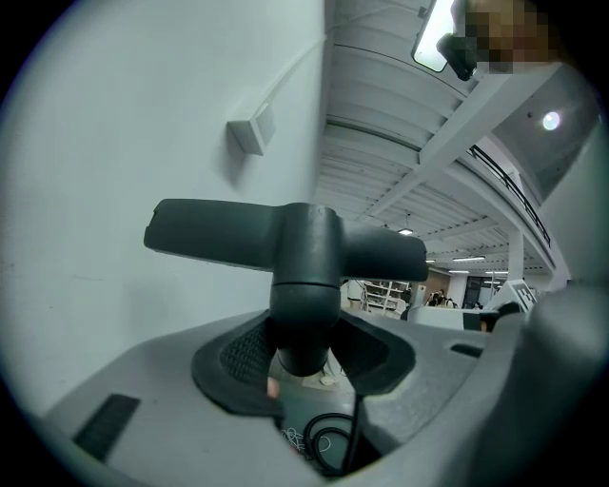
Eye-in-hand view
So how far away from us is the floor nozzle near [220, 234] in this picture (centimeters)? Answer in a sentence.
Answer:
From the look of it, the floor nozzle near [220, 234] is 7.9 cm from the camera.
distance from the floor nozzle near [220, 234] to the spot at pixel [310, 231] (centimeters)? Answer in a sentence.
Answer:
The estimated distance from the spot at pixel [310, 231] to the floor nozzle near [220, 234] is 5.4 cm.
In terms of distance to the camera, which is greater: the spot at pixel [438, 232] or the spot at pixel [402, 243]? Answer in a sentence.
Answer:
Comparing the spot at pixel [402, 243] and the spot at pixel [438, 232], the more distant object is the spot at pixel [438, 232].
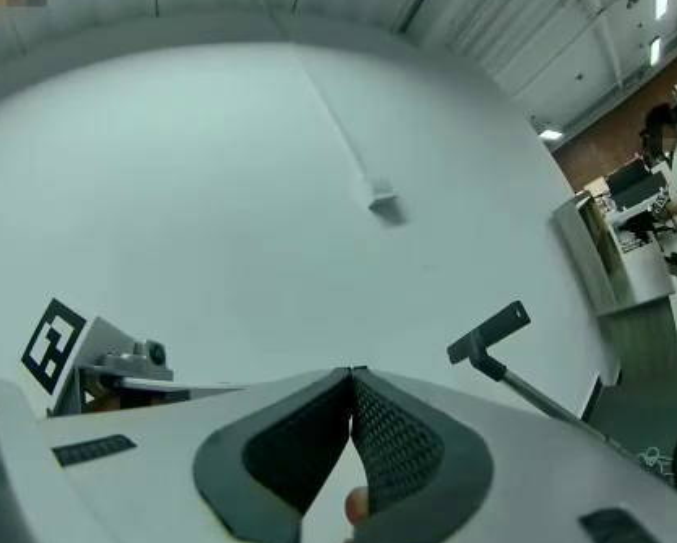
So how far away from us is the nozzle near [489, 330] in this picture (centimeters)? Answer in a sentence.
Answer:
From the look of it, the nozzle near [489, 330] is 43.9 cm from the camera.
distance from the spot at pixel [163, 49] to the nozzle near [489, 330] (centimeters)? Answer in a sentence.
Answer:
The estimated distance from the nozzle near [489, 330] to the spot at pixel [163, 49] is 138.0 cm.
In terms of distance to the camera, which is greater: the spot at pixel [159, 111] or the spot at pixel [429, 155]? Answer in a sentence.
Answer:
Comparing the spot at pixel [429, 155] and the spot at pixel [159, 111], the more distant object is the spot at pixel [429, 155].
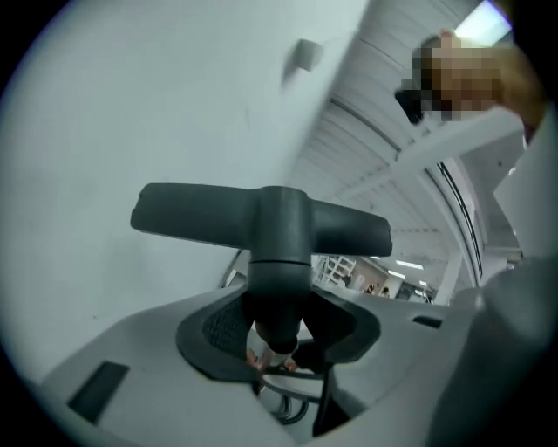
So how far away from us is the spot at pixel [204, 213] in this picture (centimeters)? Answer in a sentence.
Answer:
From the look of it, the spot at pixel [204, 213] is 7.8 cm from the camera.
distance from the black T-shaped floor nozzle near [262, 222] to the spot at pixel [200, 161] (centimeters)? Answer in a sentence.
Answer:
The estimated distance from the spot at pixel [200, 161] to the black T-shaped floor nozzle near [262, 222] is 19.2 cm.
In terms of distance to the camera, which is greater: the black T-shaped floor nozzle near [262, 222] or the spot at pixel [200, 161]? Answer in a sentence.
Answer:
Comparing the spot at pixel [200, 161] and the black T-shaped floor nozzle near [262, 222], the more distant object is the spot at pixel [200, 161].
